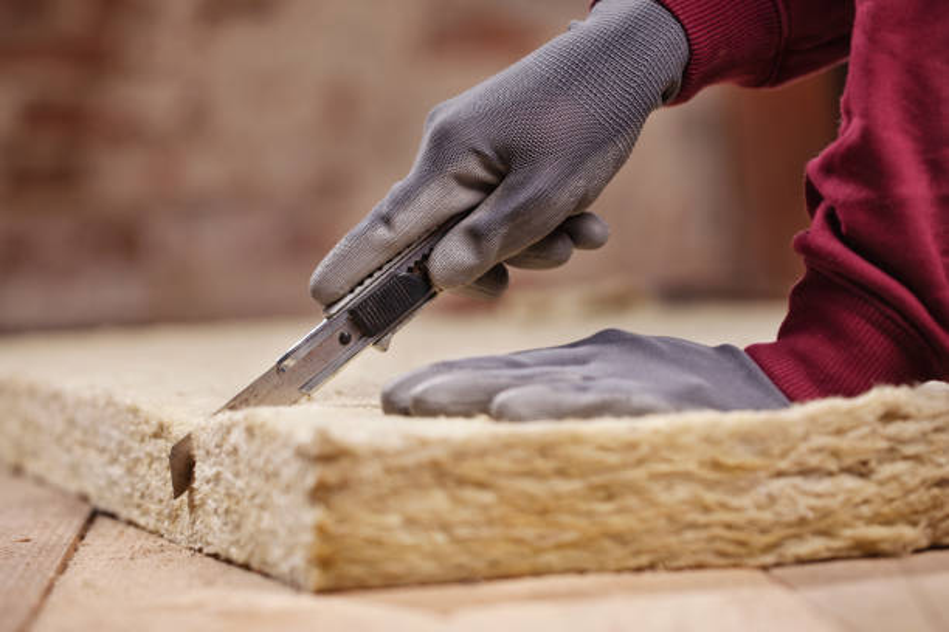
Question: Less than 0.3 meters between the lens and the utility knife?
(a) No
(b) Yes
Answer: (a) No

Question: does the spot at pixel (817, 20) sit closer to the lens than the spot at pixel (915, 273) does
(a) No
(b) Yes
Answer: (a) No

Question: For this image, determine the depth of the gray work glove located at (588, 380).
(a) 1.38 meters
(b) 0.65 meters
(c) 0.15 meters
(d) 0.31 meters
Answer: (b) 0.65 meters

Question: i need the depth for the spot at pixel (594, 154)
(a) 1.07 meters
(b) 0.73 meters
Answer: (b) 0.73 meters

